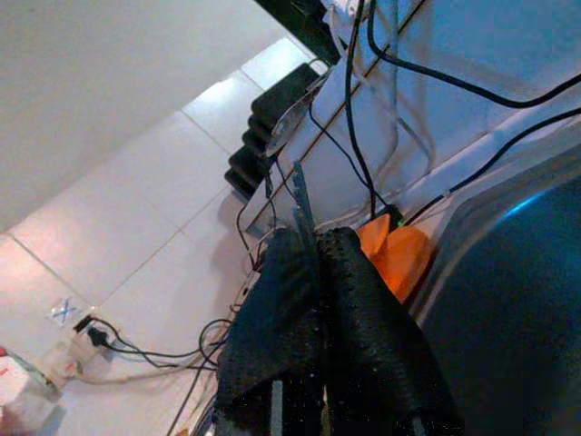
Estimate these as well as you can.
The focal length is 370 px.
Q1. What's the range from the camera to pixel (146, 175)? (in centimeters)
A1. From the viewpoint of this photo, pixel (146, 175) is 100 centimeters away.

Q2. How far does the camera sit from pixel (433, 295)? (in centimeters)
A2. Pixel (433, 295) is at a depth of 36 centimeters.

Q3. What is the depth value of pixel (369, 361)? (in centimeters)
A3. In camera coordinates, pixel (369, 361) has a depth of 6 centimeters.

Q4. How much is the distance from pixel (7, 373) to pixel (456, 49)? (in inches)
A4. The vector from pixel (7, 373) to pixel (456, 49) has a length of 36 inches.

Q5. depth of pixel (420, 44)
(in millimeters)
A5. The distance from the camera to pixel (420, 44) is 394 millimeters.

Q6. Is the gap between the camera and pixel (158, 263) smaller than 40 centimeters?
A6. no

